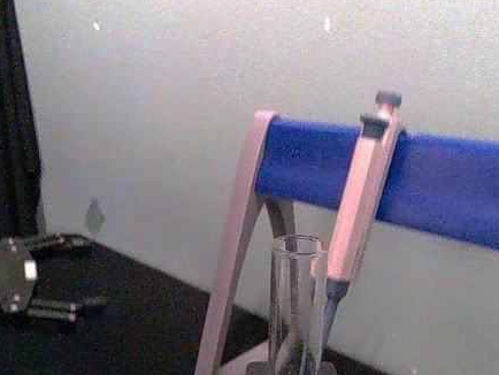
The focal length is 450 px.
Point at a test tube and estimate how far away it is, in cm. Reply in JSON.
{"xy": [297, 324], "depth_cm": 13.0}
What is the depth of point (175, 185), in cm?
68.3
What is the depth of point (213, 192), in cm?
63.4
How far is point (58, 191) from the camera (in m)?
0.927
